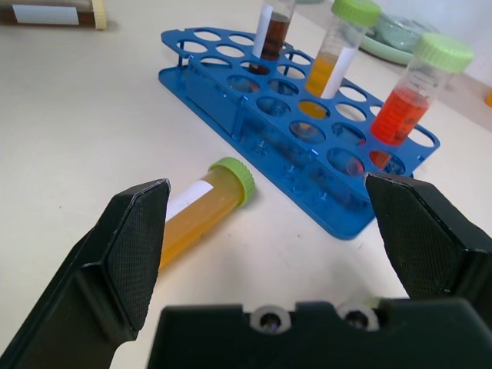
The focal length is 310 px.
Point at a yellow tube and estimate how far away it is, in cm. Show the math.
Location: (226, 187)
Edge pixels: (182, 192), (212, 228)
Apparent size = sqrt((212 - 182)^2 + (228 - 192)^2) = 47 px
True size ≈ 2.8 cm
Depth = focal length * true size / apparent size = 310 * 2.8 / 47 = 18.5 cm
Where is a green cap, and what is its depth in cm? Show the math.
Location: (440, 50)
Edge pixels: (419, 40), (468, 64)
Apparent size = sqrt((468 - 419)^2 + (64 - 40)^2) = 55 px
True size ≈ 3.5 cm
Depth = focal length * true size / apparent size = 310 * 3.5 / 55 = 19.7 cm
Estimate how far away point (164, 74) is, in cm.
30.9
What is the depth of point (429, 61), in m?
0.204
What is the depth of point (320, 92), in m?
0.268
